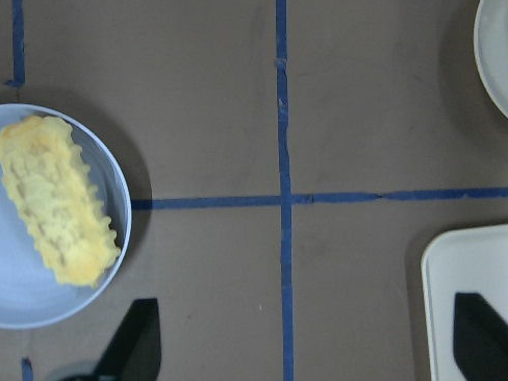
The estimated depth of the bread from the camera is 40.4 cm.
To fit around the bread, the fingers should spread 6.4 cm.
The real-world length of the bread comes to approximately 15.6 cm.
